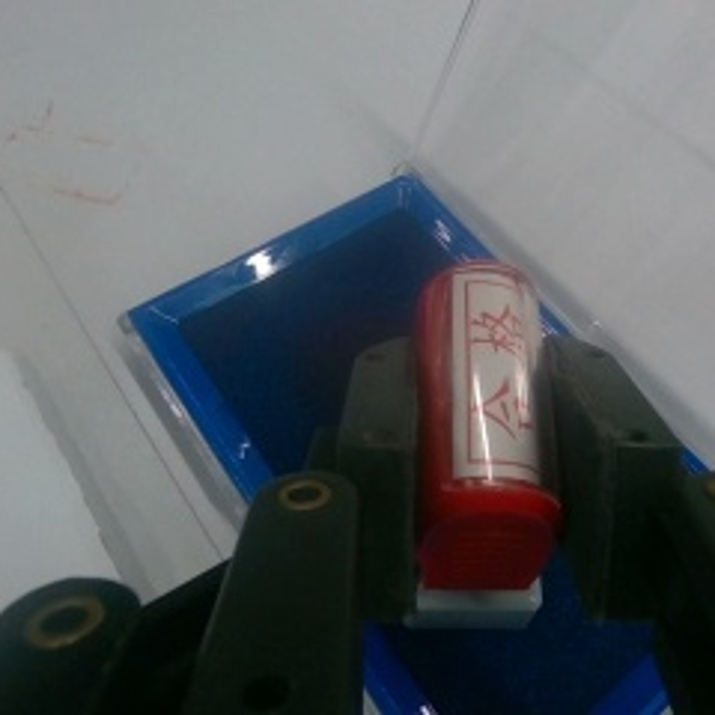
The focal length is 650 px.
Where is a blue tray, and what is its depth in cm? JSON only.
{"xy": [254, 335], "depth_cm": 15.0}
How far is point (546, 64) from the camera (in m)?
0.234
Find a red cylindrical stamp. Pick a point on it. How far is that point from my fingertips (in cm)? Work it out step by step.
Where the fingertips would meet: pixel (473, 394), depth ≈ 11.2 cm
Red cylindrical stamp: pixel (490, 516), depth ≈ 8.2 cm
Ahead = object depth - fingertip depth = 8.2 - 11.2 = -3.0 cm
Right of the fingertips ≈ 0.0 cm
Down from the fingertips ≈ 1.4 cm
Total distance = sqrt(ahead^2 + right^2 + down^2) = sqrt((-3.0)^2 + 0.0^2 + 1.4^2) = 3.3 cm
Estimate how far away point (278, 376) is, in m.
0.145
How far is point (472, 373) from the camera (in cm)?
9.1
